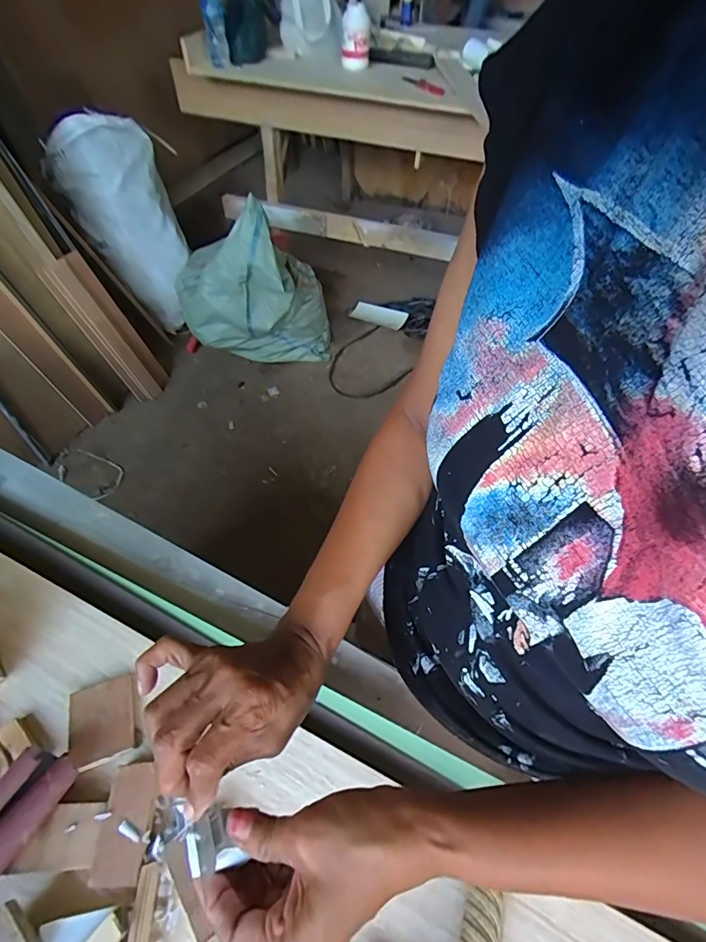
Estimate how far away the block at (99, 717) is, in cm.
39.2
